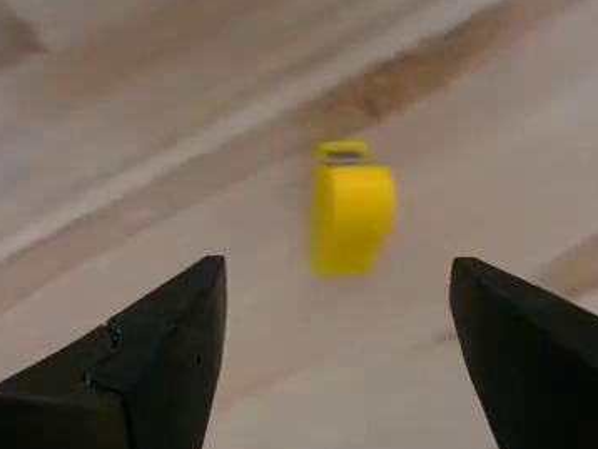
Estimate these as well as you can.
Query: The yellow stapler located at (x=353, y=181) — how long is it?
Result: about 40 mm
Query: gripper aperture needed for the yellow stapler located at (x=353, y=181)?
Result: about 22 mm
